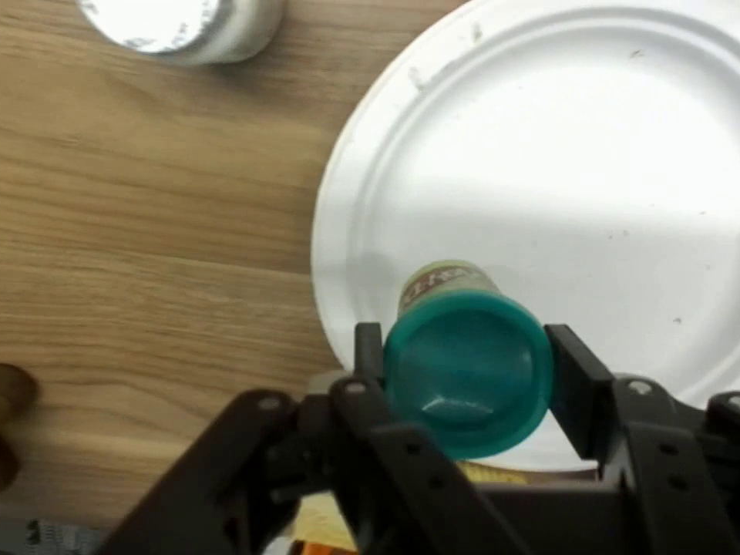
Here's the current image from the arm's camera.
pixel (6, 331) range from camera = 27 centimetres
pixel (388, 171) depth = 23 centimetres
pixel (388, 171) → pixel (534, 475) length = 18 centimetres
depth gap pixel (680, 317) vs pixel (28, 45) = 4 centimetres
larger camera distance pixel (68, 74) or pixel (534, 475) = pixel (534, 475)
